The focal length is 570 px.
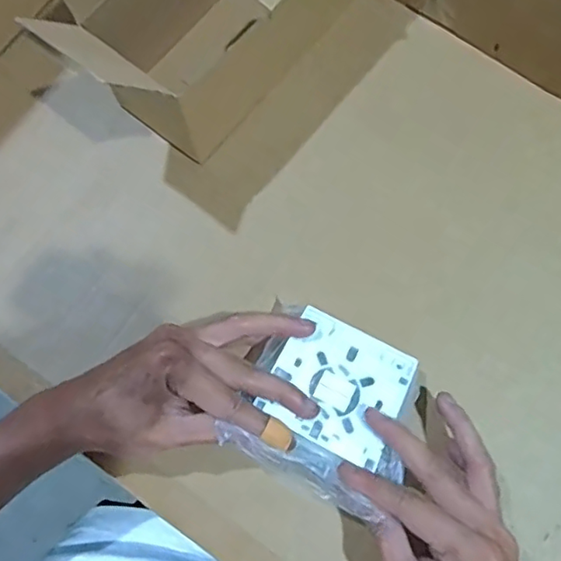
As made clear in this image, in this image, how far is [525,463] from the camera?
1.322 feet

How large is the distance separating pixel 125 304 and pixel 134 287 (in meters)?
0.01

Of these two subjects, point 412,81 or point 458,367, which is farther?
point 412,81

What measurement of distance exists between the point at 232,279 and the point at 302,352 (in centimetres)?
8.8

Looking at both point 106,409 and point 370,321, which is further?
point 370,321

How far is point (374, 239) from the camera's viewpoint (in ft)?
1.48

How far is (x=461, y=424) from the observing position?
0.36m

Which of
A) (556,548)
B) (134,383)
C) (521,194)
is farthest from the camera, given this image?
(521,194)

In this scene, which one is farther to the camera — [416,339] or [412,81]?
[412,81]

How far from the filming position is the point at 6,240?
45.3cm

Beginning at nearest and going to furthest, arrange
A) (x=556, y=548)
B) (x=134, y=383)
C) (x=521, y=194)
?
1. (x=134, y=383)
2. (x=556, y=548)
3. (x=521, y=194)

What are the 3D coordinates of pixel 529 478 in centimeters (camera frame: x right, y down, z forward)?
(17.5, 13.9, 40.1)

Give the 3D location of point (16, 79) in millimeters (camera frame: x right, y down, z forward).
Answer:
(-223, -170, 483)

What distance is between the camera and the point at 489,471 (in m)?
0.35

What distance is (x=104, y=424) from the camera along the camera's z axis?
13.71 inches

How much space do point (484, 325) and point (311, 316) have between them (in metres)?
0.13

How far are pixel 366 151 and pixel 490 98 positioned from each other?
11.2 cm

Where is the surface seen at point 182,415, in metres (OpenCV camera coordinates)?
(-0.060, 0.083, 0.351)

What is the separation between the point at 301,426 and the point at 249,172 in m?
0.20

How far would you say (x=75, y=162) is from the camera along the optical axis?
46.8cm

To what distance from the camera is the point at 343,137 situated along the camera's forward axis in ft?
1.52

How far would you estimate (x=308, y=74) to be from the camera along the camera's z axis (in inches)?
18.81

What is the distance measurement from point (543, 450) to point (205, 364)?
24.9cm
